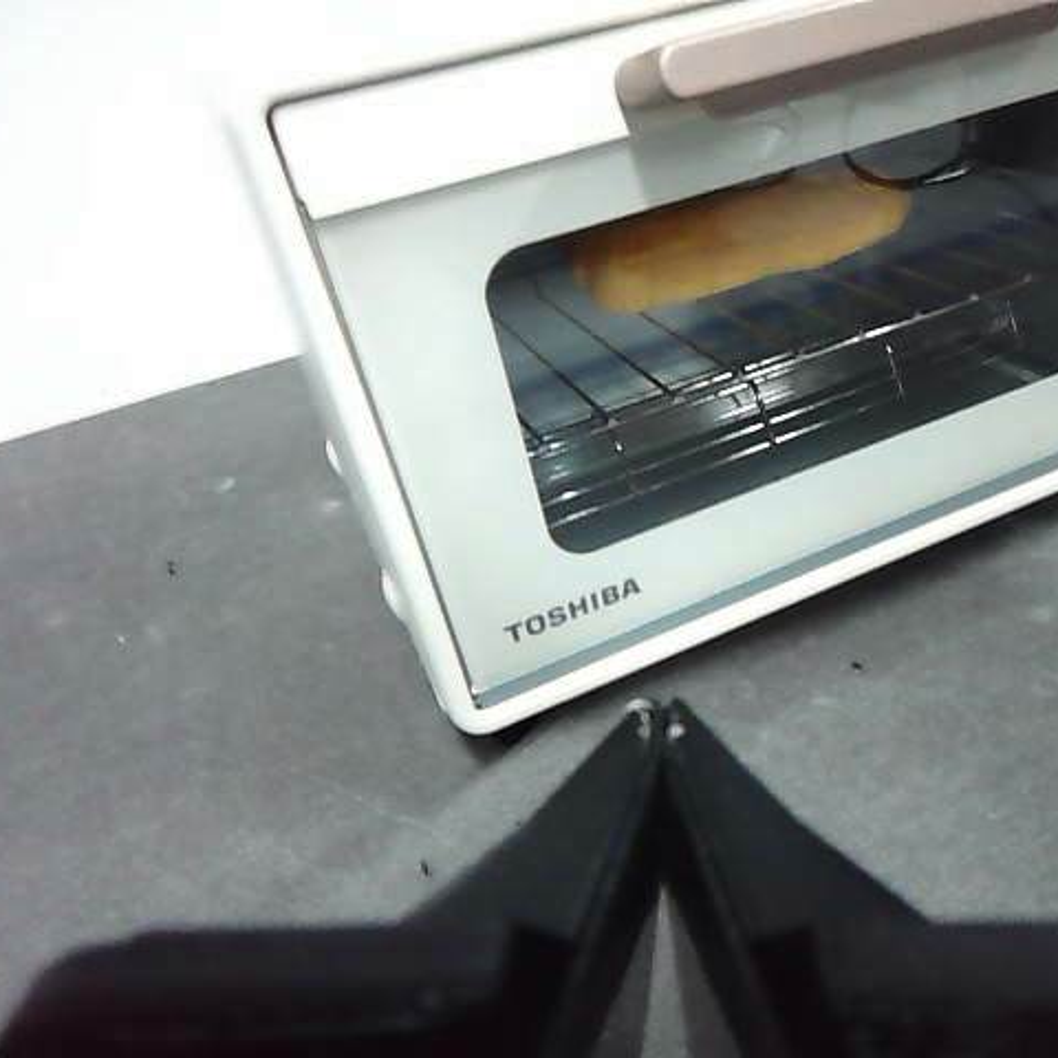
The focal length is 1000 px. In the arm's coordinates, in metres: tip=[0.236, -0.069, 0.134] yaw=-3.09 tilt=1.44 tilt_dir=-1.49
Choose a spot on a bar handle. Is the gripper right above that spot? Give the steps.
Bar handle: pixel (854, 45)
Spot straight below the gripper: below the image
Offset right in the image ~ 0.052 m
Offset up in the image ~ 0.143 m
Image right, in the arm's axes = (cos(yaw), sin(yaw)) = (cos(-3.09), sin(-3.09)) = (-0.999, -0.052)
Image up, in the arm's axes = (-sin(yaw), cos(yaw)) = (0.052, -0.999)
Move = offset right * image right + offset up * image up = 0.052 * (-0.999, -0.052) + 0.143 * (0.052, -0.999) = (-0.045, -0.146) m
Target = tip + move = (0.236, -0.069) + (-0.045, -0.146) = (0.191, -0.215) m
Distance to move = sqrt((-0.045)**2 + (-0.146)**2) = 0.153 m
Lined up (within 0.02 m)? 0.153 >= 0.02, so no
